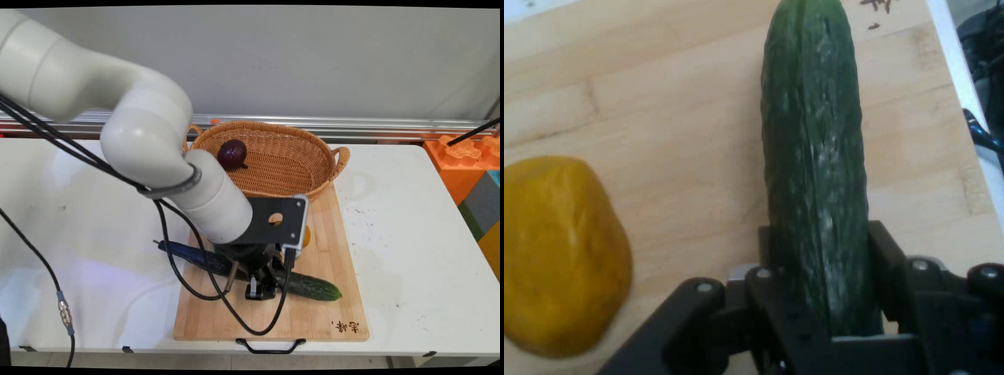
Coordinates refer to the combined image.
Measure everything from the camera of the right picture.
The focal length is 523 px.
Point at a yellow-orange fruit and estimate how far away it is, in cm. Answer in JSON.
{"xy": [552, 253], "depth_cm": 22.4}
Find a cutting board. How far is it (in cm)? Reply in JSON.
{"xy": [684, 132], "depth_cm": 27.3}
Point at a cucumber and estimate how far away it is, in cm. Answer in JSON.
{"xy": [817, 158], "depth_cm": 16.5}
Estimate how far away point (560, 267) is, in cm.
22.3
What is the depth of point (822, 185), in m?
0.16
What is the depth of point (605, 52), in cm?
28.5
